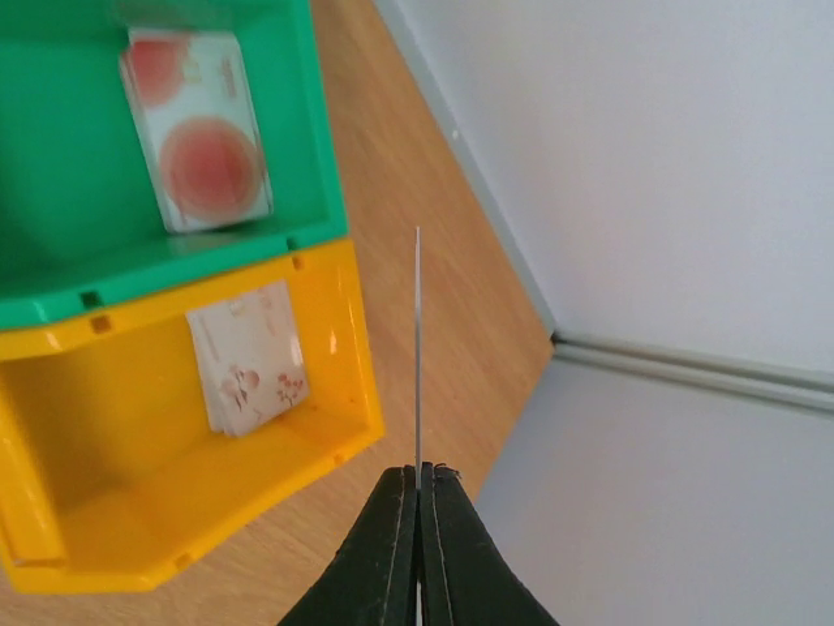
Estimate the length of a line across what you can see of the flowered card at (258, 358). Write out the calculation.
Physical size: about 6.0 cm
Opposite edges: (199, 370), (300, 350)
Size in pixels = sqrt((300 - 199)^2 + (370 - 350)^2) = 103 px
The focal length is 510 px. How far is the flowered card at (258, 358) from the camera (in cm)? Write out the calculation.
Distance from the camera = focal length * physical size / size in pixels = 510 * 6.0 / 103 = 29.7 cm
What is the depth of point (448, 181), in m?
0.439
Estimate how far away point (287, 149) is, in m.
0.270
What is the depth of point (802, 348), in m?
0.433
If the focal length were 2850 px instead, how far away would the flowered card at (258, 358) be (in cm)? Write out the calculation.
Distance from the camera = focal length * physical size / size in pixels = 2850 * 6.0 / 103 = 166.0 cm
